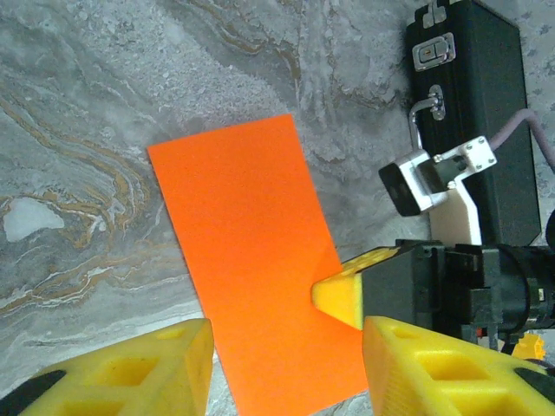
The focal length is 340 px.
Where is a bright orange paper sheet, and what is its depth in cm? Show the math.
Pixel: (238, 188)
Edges: (197, 291), (333, 246)
Apparent span = √((333 - 197)² + (291 - 246)²) = 143 px
True span ≈ 9.7 cm
Distance from the camera = focal length × true span / apparent span = 340 × 9.7 / 143 = 23.1 cm
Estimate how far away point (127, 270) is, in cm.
17.4
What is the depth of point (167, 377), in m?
0.062
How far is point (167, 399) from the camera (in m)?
0.061
